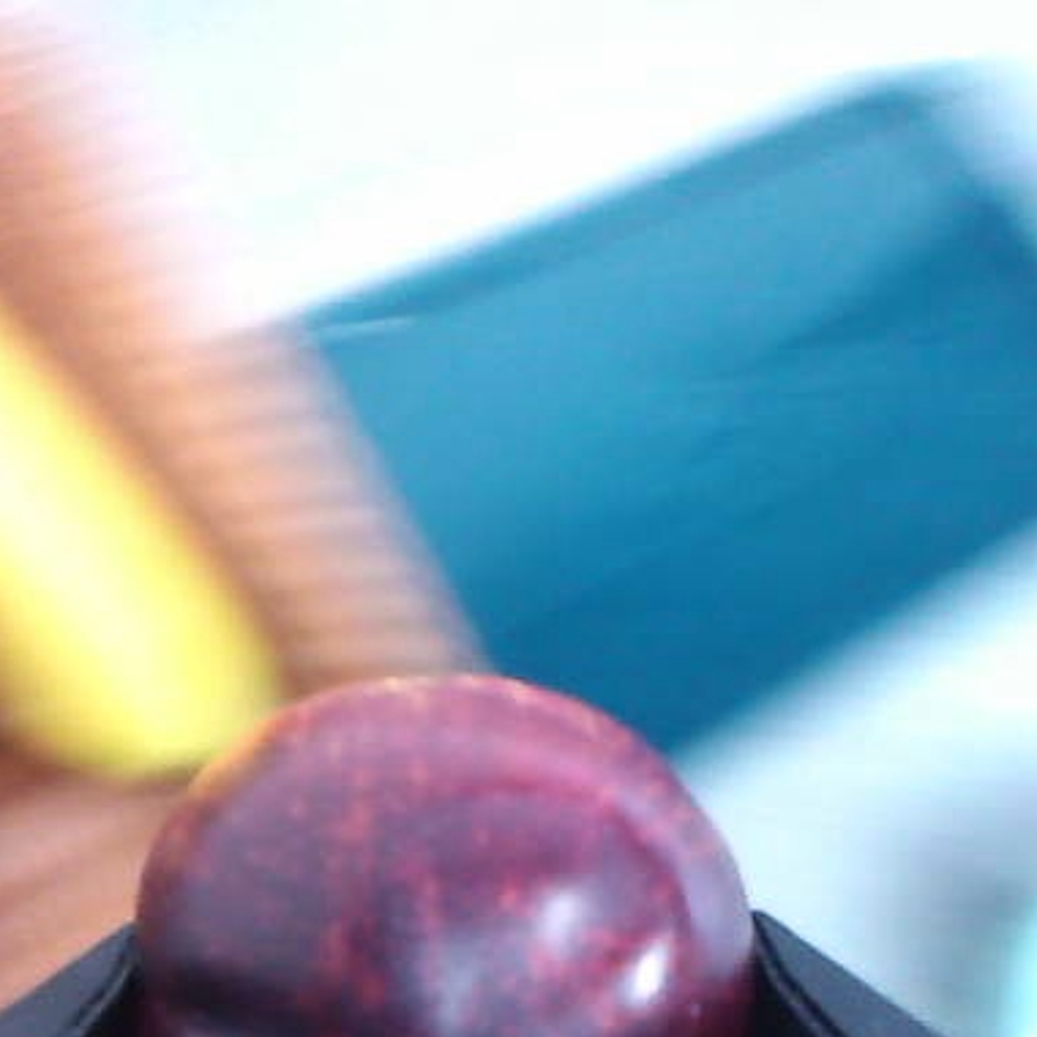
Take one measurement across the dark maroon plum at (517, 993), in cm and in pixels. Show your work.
Real span ≈ 5.2 cm
Endpoints: (140, 993), (749, 993)
Apparent span = 749 - 140 = 609 px
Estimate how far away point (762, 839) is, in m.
0.32
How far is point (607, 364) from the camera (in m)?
0.36
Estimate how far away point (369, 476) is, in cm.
33.3
